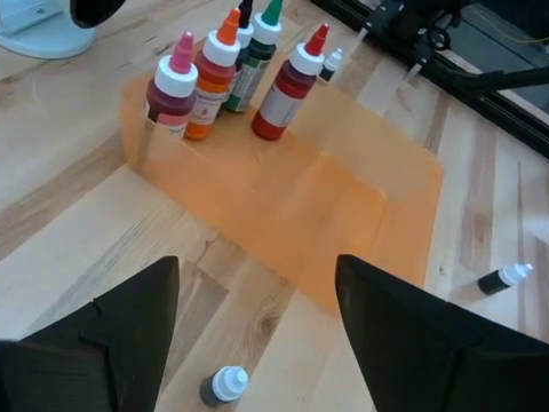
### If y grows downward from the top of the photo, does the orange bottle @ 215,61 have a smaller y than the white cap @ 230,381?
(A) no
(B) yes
B

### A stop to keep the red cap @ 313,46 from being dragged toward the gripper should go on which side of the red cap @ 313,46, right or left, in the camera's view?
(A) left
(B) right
A

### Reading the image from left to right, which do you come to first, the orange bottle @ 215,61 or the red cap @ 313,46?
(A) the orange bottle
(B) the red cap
A

